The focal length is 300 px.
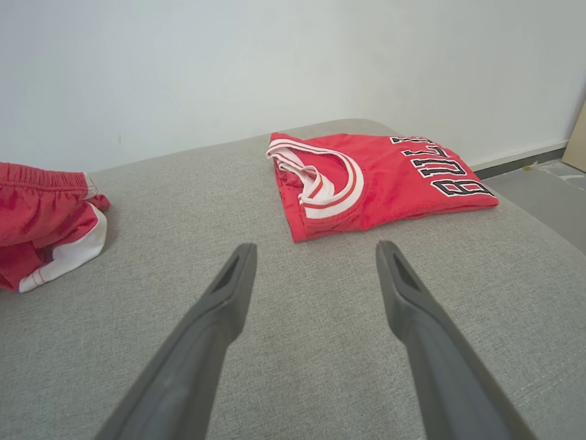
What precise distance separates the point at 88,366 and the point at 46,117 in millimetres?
567

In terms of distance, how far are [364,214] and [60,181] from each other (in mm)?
265

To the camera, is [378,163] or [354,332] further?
[378,163]

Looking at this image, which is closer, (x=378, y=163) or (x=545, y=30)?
(x=378, y=163)

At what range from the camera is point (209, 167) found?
0.41 metres

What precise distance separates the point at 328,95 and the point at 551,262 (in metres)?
0.56

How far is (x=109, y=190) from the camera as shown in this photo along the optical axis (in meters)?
0.39

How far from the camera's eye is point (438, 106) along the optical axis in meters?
0.74

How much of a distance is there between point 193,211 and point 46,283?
0.14m

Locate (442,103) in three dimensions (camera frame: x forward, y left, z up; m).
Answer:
(0.734, -0.379, 0.297)

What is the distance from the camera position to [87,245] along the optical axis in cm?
28.0

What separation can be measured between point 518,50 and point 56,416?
1034 mm

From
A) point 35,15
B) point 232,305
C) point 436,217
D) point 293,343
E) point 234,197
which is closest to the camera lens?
point 232,305

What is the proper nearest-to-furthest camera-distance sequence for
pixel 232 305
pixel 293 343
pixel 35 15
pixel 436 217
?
1. pixel 232 305
2. pixel 293 343
3. pixel 436 217
4. pixel 35 15

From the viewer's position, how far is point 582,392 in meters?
0.15

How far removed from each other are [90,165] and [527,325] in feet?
2.47

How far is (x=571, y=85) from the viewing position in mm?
780

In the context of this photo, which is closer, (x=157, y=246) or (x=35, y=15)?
(x=157, y=246)

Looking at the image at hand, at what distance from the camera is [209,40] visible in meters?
0.58

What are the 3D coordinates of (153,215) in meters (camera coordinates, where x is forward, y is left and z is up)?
(0.327, 0.144, 0.004)

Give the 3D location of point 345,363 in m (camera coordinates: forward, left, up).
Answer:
(0.183, -0.034, -0.093)

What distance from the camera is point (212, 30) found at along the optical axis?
0.57m

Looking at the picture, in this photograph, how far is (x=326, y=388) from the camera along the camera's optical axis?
0.17m
